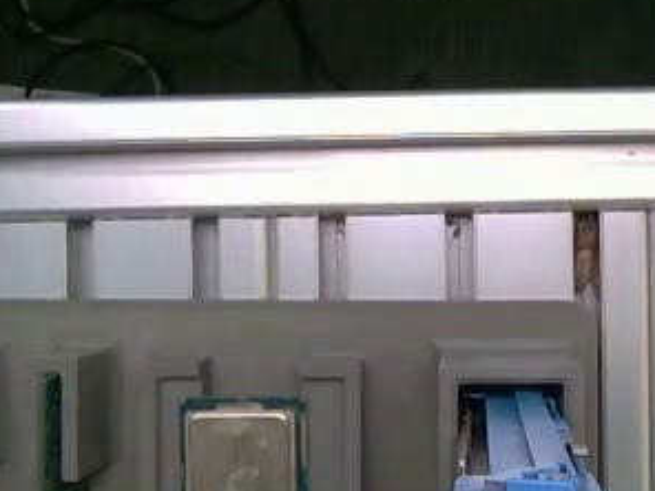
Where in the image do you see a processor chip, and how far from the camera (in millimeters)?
(242, 461), 266 millimeters

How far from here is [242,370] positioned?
27.6 cm

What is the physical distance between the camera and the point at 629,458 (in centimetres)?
26.9

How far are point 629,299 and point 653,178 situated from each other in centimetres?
4.0

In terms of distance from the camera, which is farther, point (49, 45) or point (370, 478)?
point (49, 45)

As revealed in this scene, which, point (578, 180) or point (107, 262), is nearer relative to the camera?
point (578, 180)

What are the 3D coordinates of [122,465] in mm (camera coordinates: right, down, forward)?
(-62, 68, 283)

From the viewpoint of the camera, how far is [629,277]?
0.269 metres

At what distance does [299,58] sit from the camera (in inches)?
44.33

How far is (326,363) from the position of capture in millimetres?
267

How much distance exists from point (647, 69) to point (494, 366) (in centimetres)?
93.5

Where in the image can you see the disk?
(527,465)

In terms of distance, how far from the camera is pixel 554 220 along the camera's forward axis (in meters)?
0.272

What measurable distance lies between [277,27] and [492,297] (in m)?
0.912

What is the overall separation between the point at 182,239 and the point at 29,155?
0.056m

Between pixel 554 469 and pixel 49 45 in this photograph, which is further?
pixel 49 45

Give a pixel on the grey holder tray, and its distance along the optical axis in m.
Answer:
(394, 339), 0.271 m

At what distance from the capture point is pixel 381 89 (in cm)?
110.9

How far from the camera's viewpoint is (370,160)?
11.07 inches

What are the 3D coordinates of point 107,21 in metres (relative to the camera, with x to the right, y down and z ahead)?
(-0.275, -0.286, 1.171)
